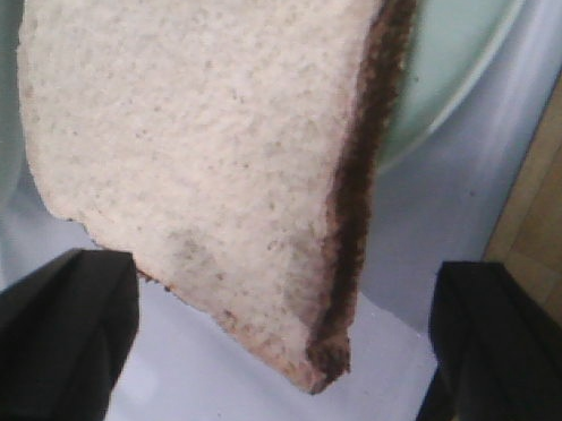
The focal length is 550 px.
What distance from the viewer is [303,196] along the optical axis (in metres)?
0.13

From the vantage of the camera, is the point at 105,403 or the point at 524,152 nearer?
the point at 105,403

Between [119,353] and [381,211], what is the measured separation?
0.301 ft

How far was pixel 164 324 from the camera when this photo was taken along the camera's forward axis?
25.3 cm

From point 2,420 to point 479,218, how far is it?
0.12 metres

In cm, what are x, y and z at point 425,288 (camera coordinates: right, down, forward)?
(4.3, 2.3, 16.6)

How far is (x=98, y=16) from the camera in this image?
16.6 cm

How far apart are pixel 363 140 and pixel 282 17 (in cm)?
3.4

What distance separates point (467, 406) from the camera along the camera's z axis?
91mm

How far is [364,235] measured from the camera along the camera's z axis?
0.14 m

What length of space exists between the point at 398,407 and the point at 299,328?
6.5 cm

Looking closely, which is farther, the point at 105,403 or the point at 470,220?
the point at 470,220

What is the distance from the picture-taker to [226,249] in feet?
0.50

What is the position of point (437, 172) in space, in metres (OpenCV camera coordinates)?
(0.044, -0.011, 0.154)

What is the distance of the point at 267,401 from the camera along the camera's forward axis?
0.729 ft

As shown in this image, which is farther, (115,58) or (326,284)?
(115,58)

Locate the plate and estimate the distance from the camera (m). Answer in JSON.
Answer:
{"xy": [471, 27], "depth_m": 0.132}

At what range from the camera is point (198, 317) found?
0.778 feet

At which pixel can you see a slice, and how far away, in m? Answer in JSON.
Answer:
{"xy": [201, 118], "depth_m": 0.148}
